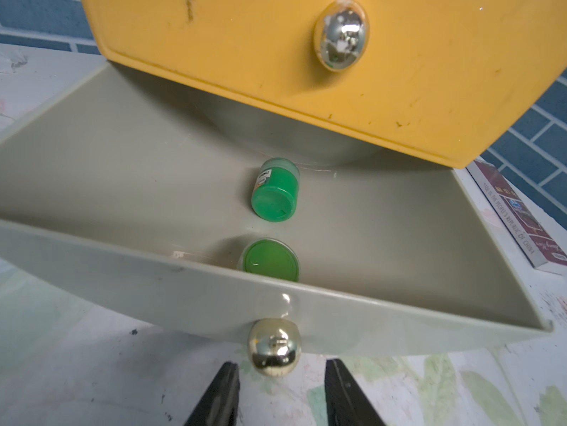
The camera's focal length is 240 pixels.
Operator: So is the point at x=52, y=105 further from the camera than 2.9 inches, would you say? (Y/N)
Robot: Y
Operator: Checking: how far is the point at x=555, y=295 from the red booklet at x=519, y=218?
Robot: 4.0 inches
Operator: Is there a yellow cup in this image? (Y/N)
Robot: N
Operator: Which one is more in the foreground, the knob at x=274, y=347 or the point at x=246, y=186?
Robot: The knob at x=274, y=347
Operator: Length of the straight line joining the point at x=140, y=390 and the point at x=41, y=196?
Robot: 3.8 inches
